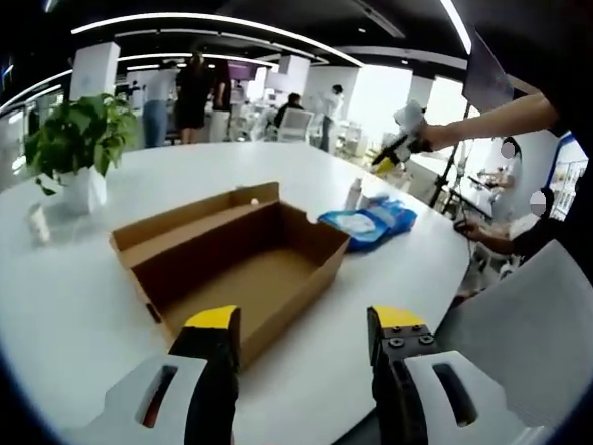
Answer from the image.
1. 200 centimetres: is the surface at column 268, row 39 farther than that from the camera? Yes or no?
Yes
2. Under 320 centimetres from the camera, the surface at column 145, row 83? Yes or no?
Yes
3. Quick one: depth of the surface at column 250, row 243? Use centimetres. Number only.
37.5
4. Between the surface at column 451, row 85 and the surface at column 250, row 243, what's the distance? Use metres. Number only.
5.522
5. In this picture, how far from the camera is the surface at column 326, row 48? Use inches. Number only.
157.4
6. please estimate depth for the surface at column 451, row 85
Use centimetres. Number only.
311.5
